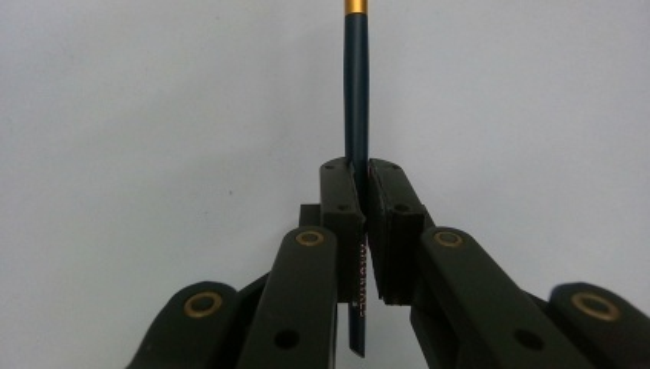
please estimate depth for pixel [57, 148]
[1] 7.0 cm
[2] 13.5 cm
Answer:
2
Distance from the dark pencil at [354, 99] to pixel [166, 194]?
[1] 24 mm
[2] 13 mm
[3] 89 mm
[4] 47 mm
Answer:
3
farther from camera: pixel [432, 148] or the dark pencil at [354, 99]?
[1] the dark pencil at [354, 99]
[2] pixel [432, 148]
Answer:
2
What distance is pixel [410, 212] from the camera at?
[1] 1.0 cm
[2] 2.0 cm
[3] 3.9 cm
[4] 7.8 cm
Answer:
4
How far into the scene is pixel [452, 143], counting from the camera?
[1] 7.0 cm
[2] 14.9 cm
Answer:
2
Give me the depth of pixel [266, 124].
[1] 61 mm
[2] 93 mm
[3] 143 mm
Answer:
3
